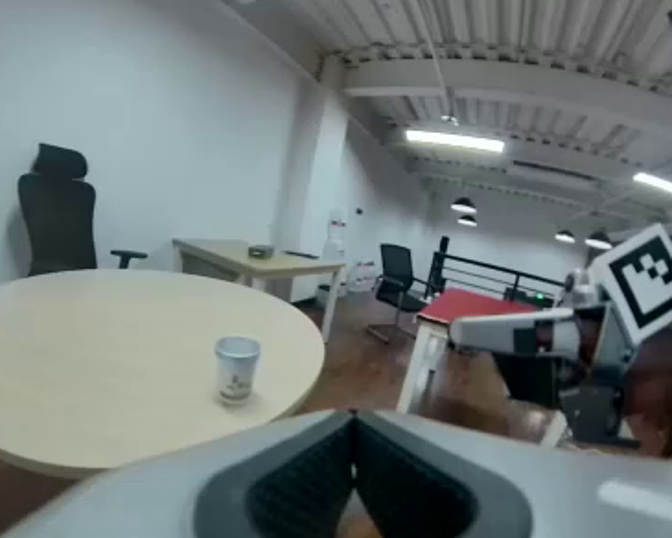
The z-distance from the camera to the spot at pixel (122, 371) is 37.2 centimeters.
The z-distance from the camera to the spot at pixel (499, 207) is 452.1 centimeters.
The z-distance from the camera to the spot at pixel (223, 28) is 156.8 centimeters.
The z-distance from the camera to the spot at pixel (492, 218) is 458.5 centimeters.
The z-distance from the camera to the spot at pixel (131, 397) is 32.7 centimeters.
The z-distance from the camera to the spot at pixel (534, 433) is 134.9 centimeters.
